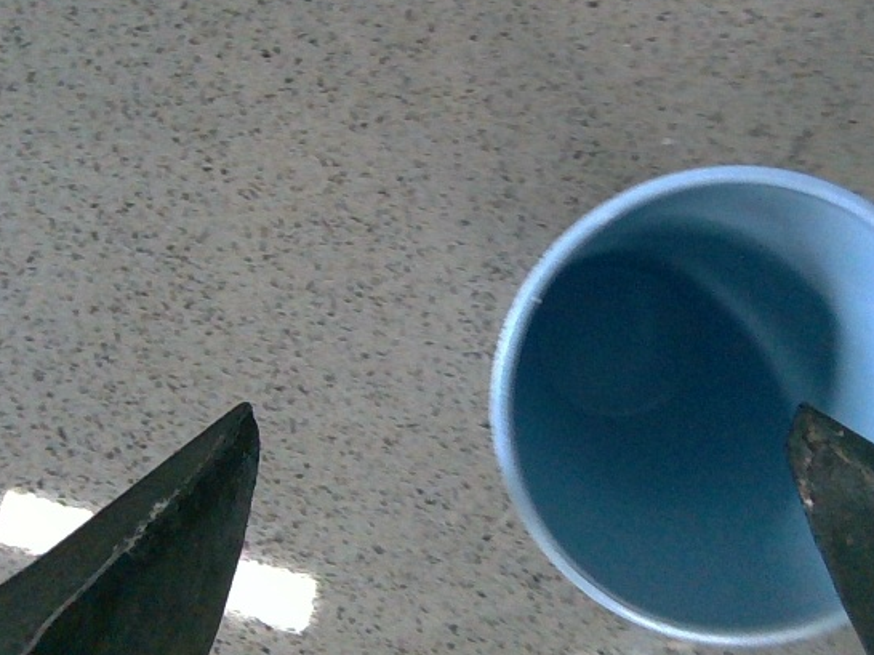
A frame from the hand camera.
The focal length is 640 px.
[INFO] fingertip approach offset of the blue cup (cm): 8.1
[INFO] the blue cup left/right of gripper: right
